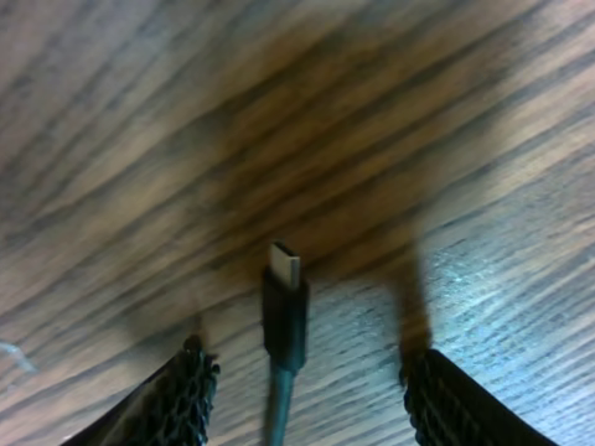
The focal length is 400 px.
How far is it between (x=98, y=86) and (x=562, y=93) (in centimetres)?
8.7

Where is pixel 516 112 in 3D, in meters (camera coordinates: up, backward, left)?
(0.021, -0.074, -0.042)

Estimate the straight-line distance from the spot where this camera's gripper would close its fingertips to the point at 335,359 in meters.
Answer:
0.005

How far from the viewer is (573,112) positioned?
7.3cm

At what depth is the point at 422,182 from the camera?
8.0 centimetres

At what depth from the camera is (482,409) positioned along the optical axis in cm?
6.3

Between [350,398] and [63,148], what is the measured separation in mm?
87

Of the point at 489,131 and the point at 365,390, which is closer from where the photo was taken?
the point at 489,131

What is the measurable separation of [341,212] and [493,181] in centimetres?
3.2

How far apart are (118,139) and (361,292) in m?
0.060

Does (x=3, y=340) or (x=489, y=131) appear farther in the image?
(x=3, y=340)

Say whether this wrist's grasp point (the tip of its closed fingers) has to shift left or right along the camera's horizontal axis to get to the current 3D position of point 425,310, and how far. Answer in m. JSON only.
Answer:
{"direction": "right", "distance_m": 0.024}

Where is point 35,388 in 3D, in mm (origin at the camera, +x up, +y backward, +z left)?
(-42, -106, 67)

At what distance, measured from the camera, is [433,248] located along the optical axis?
86 mm

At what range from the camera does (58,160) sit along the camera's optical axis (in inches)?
3.24

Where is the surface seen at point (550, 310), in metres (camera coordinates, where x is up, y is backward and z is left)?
(-0.020, -0.090, -0.059)

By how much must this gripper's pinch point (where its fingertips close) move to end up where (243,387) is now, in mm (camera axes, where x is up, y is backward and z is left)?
(-7, -8, 19)

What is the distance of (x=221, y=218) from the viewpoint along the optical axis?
8.5cm

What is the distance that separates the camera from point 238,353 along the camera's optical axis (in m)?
0.099

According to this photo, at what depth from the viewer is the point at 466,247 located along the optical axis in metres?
0.085

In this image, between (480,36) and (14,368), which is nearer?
(480,36)

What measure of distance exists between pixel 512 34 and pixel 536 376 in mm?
81

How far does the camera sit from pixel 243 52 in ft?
0.239

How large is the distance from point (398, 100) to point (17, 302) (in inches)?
3.77

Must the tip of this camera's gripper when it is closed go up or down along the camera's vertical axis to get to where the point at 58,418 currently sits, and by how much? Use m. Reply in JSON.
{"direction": "down", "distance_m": 0.017}
